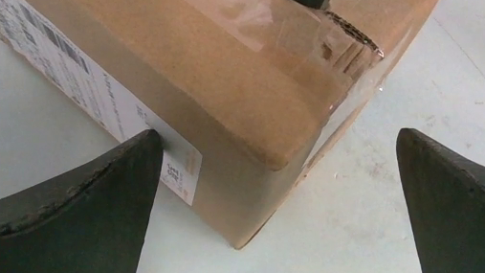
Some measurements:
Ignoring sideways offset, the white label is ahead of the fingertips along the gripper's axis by 1.4 centimeters.
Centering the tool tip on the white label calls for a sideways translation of 6.4 centimeters to the left.
